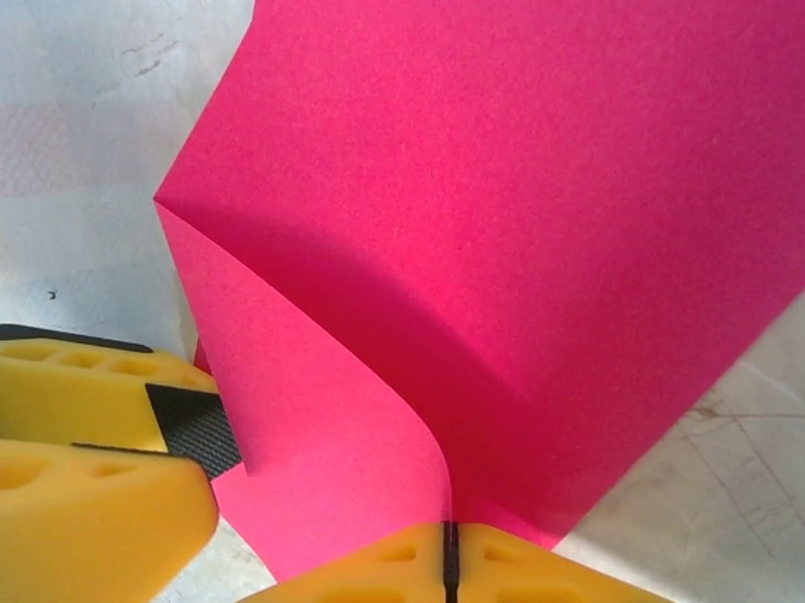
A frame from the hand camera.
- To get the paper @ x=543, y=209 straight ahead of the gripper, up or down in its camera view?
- Up
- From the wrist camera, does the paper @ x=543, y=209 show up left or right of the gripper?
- Right
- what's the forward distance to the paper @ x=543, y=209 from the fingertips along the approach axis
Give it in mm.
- About 11mm
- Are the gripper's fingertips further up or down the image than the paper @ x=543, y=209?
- Down
